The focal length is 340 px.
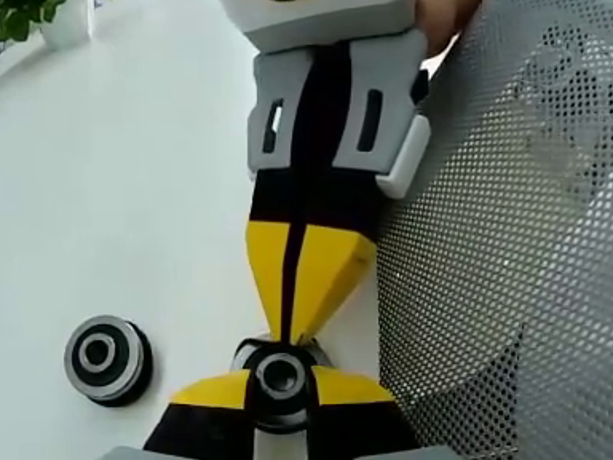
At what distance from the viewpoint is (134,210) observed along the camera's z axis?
0.207 m

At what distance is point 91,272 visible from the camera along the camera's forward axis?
174mm

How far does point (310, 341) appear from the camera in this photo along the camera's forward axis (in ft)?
0.458

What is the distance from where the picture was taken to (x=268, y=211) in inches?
5.22

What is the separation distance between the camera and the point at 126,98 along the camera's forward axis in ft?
1.043

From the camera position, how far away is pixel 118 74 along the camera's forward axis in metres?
0.370

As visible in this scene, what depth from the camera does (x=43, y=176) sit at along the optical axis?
0.235 m

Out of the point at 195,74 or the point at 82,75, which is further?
the point at 82,75

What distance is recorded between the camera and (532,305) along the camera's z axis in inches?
4.61

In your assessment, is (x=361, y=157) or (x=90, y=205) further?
(x=90, y=205)

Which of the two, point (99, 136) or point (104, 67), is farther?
point (104, 67)

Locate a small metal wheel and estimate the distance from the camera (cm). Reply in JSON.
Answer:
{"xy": [280, 377], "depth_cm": 12.9}

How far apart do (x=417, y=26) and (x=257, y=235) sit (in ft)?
0.355

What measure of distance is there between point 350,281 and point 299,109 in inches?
2.87

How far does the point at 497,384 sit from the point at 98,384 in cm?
17.2

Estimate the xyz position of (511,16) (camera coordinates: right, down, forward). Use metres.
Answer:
(0.117, -0.118, 0.136)

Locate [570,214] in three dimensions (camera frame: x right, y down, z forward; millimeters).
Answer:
(111, -5, 110)

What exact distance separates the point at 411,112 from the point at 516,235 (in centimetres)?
7.7
